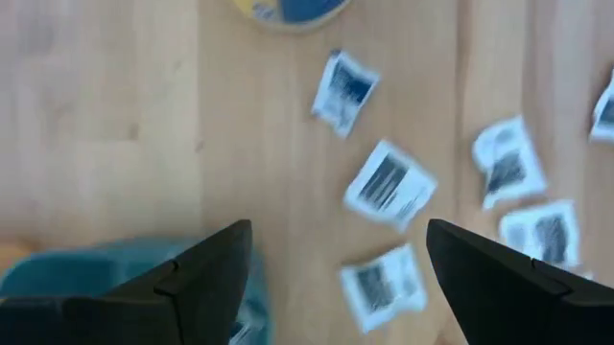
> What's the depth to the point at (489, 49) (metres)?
0.217 m
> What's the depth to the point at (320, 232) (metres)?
0.228 m
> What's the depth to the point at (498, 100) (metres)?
0.218 m
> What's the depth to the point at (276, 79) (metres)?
0.224 m
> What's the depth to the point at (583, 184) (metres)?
0.218 m
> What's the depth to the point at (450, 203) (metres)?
0.223 m
